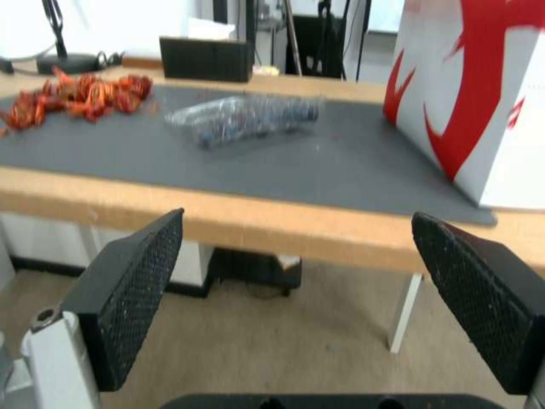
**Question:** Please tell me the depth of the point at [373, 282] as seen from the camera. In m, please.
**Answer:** Roughly 1.357 metres

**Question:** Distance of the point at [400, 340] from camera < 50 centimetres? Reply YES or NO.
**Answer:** NO

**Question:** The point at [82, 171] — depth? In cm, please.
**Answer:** Roughly 32.6 centimetres

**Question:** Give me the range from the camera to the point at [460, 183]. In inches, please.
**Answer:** Roughly 12.7 inches

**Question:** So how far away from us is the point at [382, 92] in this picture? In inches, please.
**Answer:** Roughly 28.7 inches

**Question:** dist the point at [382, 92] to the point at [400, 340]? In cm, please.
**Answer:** Roughly 73.1 centimetres

